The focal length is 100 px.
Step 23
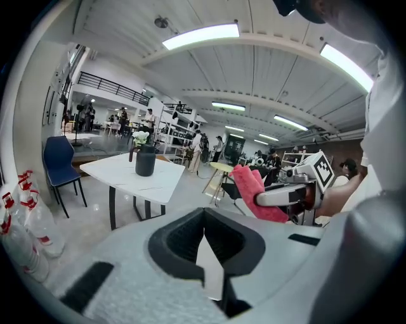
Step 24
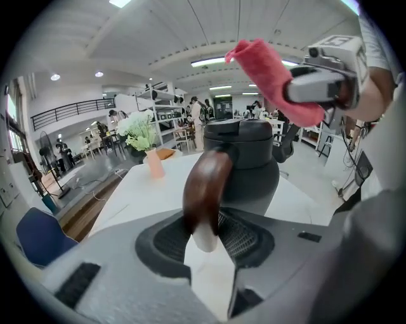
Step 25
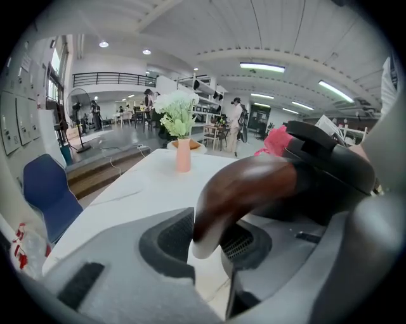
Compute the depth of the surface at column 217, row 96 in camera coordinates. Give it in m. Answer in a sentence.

Judging by eye, the surface at column 217, row 96 is 3.15 m from the camera.

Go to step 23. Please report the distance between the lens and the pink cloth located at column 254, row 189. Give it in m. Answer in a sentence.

The range from the camera to the pink cloth located at column 254, row 189 is 0.16 m.

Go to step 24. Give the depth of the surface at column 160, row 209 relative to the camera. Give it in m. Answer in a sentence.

The z-distance from the camera to the surface at column 160, row 209 is 0.25 m.

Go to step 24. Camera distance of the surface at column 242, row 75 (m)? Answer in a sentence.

The depth of the surface at column 242, row 75 is 3.51 m.

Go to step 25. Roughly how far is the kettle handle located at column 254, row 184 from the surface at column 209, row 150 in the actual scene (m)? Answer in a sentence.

The direct distance between the kettle handle located at column 254, row 184 and the surface at column 209, row 150 works out to 2.67 m.

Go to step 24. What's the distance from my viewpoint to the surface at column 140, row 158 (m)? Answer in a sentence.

From the lens, the surface at column 140, row 158 is about 2.11 m away.

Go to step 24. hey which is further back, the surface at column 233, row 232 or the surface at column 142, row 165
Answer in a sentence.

Of the surface at column 233, row 232 and the surface at column 142, row 165, the more remote from the camera is the surface at column 142, row 165.

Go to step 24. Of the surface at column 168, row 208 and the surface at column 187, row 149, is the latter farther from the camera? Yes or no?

Yes

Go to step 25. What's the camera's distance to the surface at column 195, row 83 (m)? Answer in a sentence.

The surface at column 195, row 83 is at a depth of 1.99 m.

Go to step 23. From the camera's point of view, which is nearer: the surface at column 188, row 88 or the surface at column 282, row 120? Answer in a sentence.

Of the surface at column 188, row 88 and the surface at column 282, row 120, nearest the camera position is the surface at column 282, row 120.

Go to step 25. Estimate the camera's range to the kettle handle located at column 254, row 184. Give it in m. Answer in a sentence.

Measured from the camera, the kettle handle located at column 254, row 184 is 0.06 m away.

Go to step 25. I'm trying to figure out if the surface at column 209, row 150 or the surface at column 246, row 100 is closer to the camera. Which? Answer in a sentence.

Of the surface at column 209, row 150 and the surface at column 246, row 100, the shallower in depth is the surface at column 209, row 150.

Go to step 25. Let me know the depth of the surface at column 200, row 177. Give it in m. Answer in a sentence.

The range from the camera to the surface at column 200, row 177 is 0.35 m.

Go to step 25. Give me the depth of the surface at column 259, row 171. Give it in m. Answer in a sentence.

The depth at the surface at column 259, row 171 is 0.06 m.

